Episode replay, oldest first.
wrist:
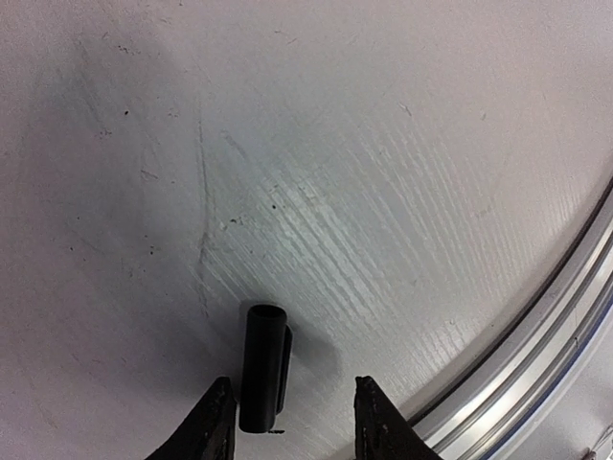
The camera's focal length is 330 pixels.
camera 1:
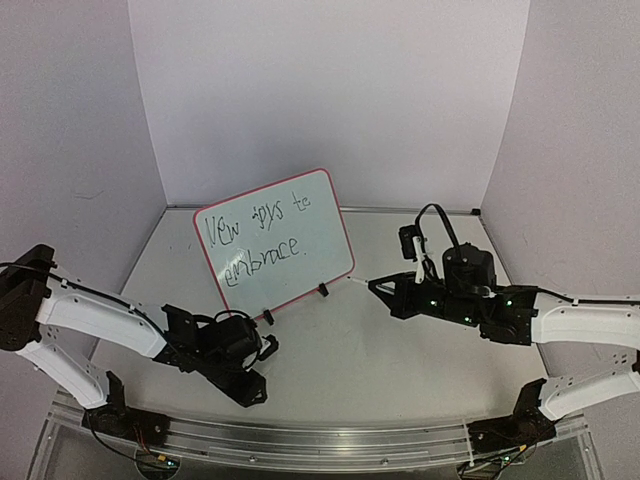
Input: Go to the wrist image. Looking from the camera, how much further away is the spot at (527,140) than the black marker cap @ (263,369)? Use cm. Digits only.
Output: 2.4
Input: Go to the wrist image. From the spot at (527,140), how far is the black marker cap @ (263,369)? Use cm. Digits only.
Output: 13.4
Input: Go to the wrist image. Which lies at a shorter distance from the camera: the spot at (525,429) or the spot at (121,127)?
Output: spot at (121,127)
